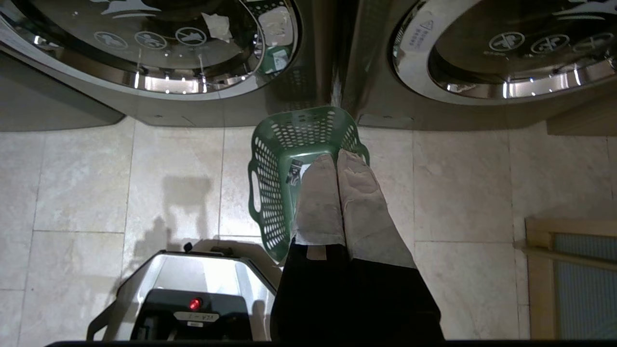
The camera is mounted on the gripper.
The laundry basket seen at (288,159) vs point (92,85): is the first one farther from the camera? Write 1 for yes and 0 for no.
1
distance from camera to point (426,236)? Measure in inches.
41.4 in.
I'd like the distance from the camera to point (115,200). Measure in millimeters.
1112 mm.
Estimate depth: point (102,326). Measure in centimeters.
83.6 cm.
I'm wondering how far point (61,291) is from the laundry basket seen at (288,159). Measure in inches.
36.4 in.
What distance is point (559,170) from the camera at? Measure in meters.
1.062 m.
